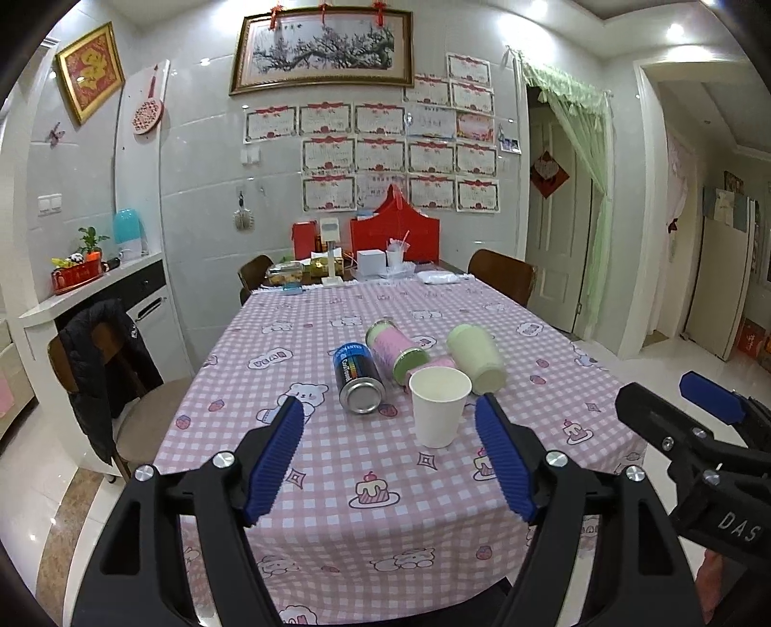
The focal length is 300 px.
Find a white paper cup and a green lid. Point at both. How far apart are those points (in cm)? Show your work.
White paper cup: at (440, 390), depth ≈ 34.3 cm
Green lid: at (413, 358), depth ≈ 46.3 cm
Gap in the image plane ≈ 3.3 cm
Depth gap = 46.3 - 34.3 = 12.0 cm
Distance = √(gap in the image plane² + depth gap²) = √(3.3² + 12.0²) = 12.4 cm
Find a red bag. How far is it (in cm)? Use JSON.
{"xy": [394, 216], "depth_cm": 129.2}
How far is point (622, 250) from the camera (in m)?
1.730
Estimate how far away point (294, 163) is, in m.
1.286
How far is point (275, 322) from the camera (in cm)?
71.9
